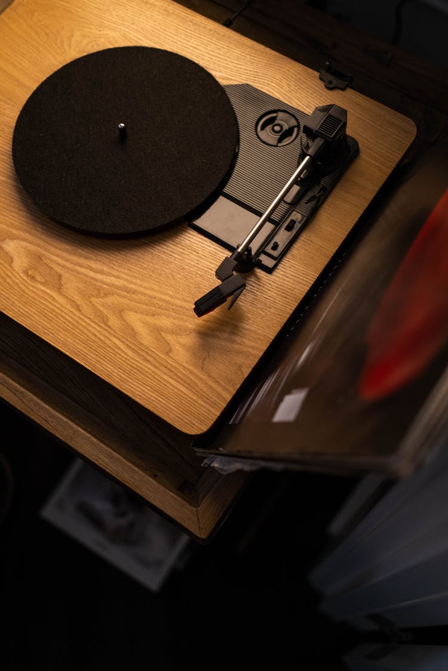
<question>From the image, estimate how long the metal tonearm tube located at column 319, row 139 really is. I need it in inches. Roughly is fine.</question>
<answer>8</answer>
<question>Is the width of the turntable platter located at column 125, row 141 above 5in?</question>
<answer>yes</answer>
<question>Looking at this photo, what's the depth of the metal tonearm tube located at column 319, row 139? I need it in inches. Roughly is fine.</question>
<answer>32</answer>
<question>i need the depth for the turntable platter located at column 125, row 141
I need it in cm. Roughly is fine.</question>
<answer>84</answer>
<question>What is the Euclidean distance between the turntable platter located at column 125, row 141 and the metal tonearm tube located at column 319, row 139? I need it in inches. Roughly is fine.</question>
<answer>7</answer>
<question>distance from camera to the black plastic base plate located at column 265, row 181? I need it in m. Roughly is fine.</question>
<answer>0.84</answer>
